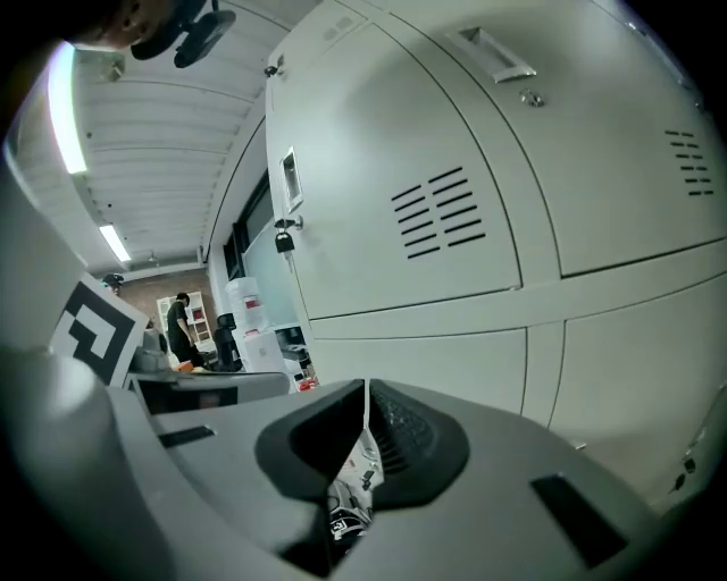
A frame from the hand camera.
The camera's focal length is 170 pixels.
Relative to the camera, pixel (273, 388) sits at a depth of 122 millimetres.
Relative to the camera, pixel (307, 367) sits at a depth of 1239 millimetres.
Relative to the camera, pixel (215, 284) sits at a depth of 2831 millimetres.
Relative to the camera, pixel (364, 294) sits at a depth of 181 millimetres.
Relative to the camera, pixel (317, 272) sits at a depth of 219 millimetres.
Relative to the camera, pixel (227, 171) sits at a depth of 1457 millimetres.
